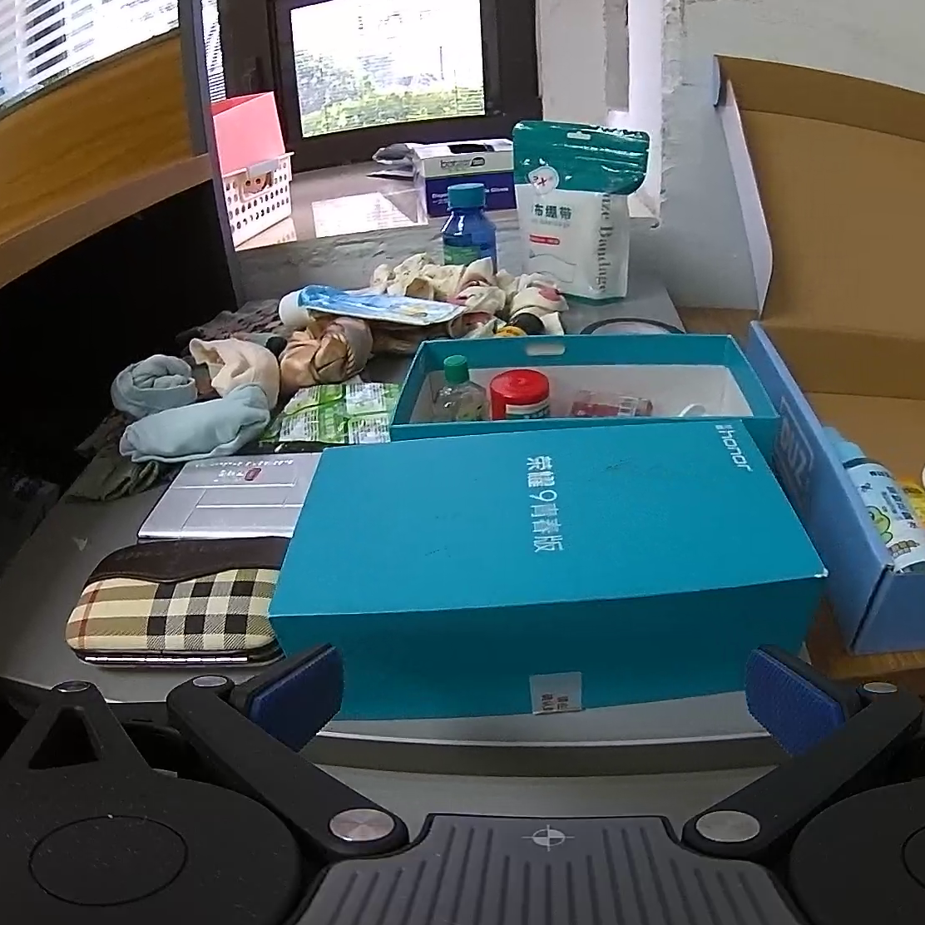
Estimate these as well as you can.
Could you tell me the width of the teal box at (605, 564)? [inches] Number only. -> 3.9
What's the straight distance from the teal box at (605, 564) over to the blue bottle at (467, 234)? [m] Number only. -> 0.368
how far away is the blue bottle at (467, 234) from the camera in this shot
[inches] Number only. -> 17.9
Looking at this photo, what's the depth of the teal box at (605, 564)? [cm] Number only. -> 17.5
